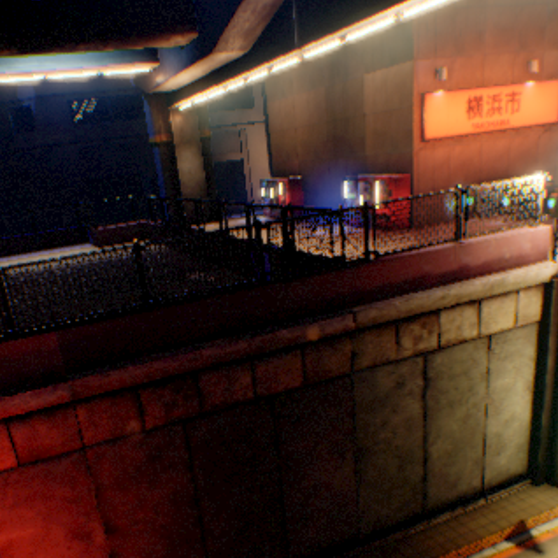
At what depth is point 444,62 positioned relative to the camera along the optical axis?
22.6 m

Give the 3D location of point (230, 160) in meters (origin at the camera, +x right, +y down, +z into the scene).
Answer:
(-3.91, -8.66, 45.60)

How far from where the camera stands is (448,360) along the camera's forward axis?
45.7 feet

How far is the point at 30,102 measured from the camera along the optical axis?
128 feet

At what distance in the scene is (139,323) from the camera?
1054cm

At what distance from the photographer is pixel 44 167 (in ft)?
132

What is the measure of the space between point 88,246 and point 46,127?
1406cm

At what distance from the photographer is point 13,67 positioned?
2406 centimetres

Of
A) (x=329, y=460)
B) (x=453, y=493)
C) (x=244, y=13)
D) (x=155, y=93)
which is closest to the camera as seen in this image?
(x=329, y=460)

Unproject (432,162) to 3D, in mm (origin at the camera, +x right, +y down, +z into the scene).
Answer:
(5742, -4141, 22999)

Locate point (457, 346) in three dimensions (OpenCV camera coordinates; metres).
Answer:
(4.31, 1.78, 14.00)

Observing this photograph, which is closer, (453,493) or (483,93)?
(453,493)

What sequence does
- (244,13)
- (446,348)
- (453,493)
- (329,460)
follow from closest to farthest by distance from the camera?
1. (329,460)
2. (446,348)
3. (453,493)
4. (244,13)

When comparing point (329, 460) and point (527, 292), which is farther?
point (527, 292)

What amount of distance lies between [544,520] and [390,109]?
15.7m

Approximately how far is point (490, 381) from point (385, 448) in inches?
134

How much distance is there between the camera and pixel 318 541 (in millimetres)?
13054

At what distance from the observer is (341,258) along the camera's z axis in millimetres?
12419

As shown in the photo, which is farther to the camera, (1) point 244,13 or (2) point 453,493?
(1) point 244,13

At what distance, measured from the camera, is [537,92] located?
24492 millimetres

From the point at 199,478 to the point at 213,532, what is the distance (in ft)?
4.79

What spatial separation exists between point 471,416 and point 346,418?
389cm

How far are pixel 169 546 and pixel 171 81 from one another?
20.7 meters
